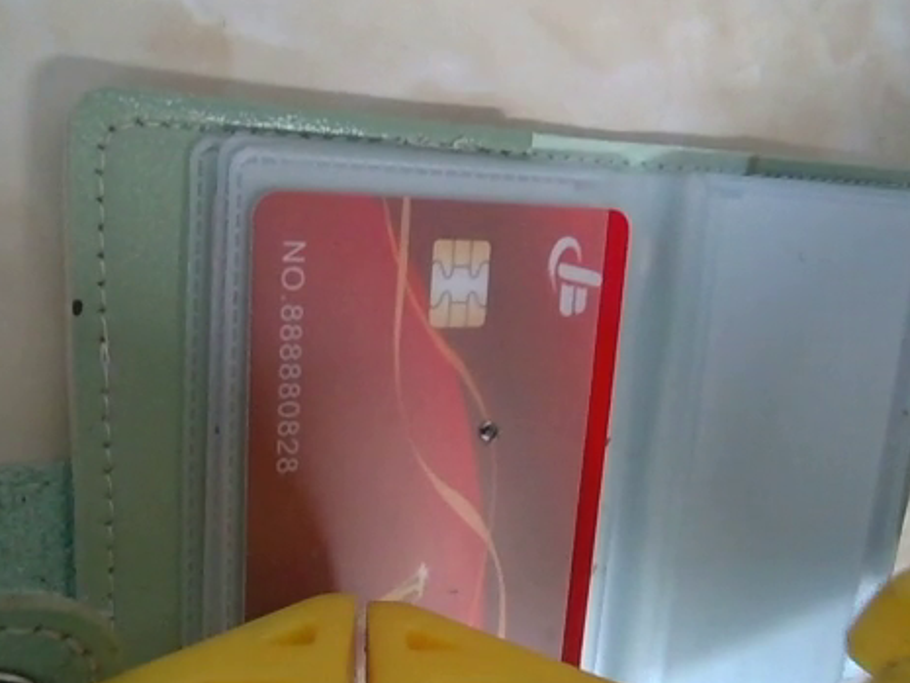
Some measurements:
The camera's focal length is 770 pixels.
Input: In standard pixel coordinates, does the flat empty sleeves at (x=801, y=447) have a larger x-coordinate than the red credit card at (x=409, y=447)?
Output: yes
Input: With pixel x growing to the right, is the x of the red credit card at (x=409, y=447) minus the x of the flat empty sleeves at (x=801, y=447) positive or negative?
Output: negative
Input: To centre the card holder at (x=136, y=231) by trimming the frame, which side should I trim, left or right?
Output: right
Input: Say the card holder at (x=136, y=231) is blown leftward. Does it drift toward the edge or the middle of the image?
Output: the edge
